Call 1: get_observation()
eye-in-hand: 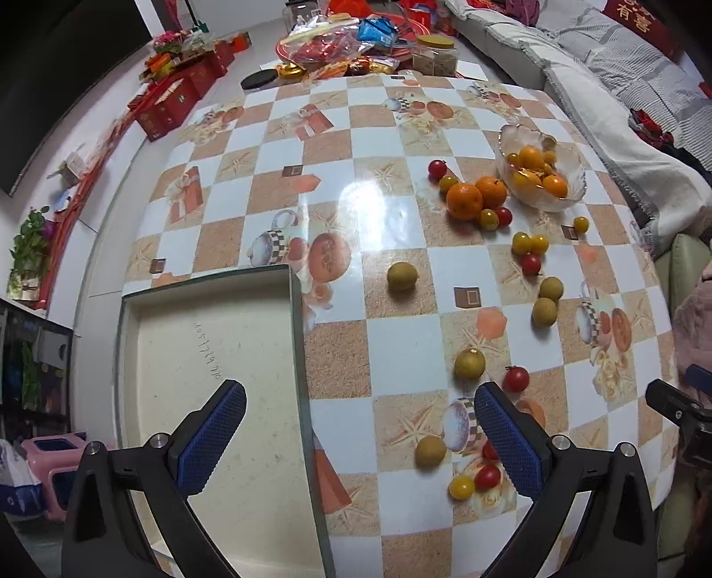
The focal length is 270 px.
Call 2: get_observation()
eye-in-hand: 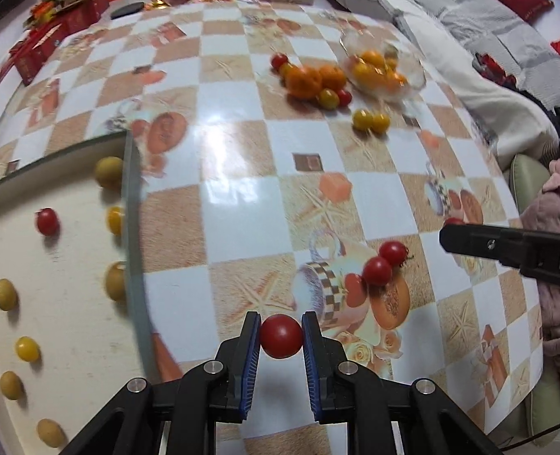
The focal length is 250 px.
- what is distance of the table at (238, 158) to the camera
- Approximately 20.8cm.
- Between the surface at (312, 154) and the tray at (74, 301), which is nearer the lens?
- The tray at (74, 301).
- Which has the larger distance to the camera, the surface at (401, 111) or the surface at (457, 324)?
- The surface at (401, 111).
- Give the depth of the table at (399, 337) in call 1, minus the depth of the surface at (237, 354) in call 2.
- 14.7cm.
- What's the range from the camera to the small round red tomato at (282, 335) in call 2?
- Approximately 10.2cm.
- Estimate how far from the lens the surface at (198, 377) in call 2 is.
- Approximately 6.7cm.
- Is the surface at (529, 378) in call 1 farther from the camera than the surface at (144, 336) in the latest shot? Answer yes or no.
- Yes.
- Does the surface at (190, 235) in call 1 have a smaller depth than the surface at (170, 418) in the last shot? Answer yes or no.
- No.
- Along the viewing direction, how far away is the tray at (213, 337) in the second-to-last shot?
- Approximately 23.4cm.
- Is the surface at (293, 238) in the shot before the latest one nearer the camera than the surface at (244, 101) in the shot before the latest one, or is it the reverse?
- The surface at (293, 238) in the shot before the latest one.
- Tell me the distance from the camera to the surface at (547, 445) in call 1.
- Approximately 6.1cm.
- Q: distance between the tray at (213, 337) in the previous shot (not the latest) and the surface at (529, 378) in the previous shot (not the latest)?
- Approximately 29.6cm.
